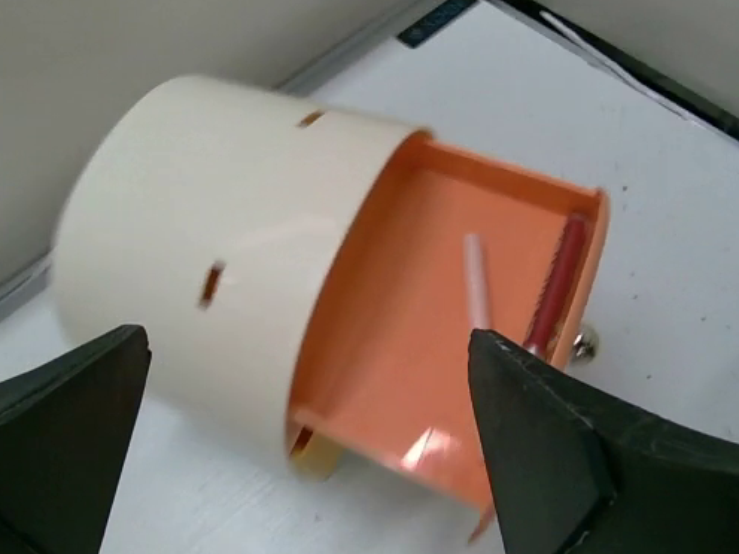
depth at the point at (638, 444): 3 inches
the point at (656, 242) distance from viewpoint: 21 inches
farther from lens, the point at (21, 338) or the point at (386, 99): The point at (386, 99)
